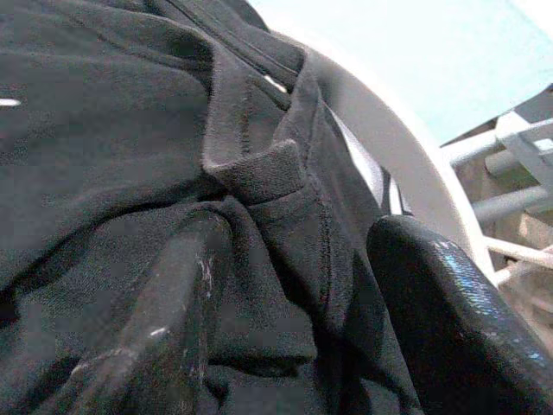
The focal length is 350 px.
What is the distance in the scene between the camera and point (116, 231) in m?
0.105

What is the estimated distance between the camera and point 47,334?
9.0 centimetres

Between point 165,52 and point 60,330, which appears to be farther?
point 165,52

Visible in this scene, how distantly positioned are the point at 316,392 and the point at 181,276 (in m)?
0.062

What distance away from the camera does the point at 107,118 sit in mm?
126

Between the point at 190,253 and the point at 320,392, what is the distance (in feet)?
0.205

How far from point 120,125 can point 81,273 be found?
5.6 cm

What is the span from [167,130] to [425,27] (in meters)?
0.205

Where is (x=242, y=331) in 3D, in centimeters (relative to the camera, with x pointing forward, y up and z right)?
(9.9, -3.5, -1.0)

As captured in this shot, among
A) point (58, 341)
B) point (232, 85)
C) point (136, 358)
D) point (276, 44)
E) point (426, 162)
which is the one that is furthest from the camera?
point (426, 162)

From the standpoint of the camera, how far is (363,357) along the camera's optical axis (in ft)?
0.343

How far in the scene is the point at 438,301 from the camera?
66 millimetres

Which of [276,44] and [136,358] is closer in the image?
[136,358]

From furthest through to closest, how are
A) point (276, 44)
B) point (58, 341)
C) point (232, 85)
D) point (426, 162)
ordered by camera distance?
point (426, 162)
point (276, 44)
point (232, 85)
point (58, 341)

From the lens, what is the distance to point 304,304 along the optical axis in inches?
4.05

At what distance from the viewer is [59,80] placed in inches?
4.95

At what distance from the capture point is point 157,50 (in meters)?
0.146

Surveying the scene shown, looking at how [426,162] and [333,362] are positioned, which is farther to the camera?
[426,162]

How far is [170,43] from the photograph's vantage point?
0.147m

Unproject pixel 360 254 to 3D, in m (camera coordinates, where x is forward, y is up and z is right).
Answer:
(0.120, -0.016, 0.028)

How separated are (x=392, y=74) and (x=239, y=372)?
25.9 cm

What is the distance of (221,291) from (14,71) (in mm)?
111

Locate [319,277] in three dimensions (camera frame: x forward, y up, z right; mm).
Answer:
(102, -21, 12)
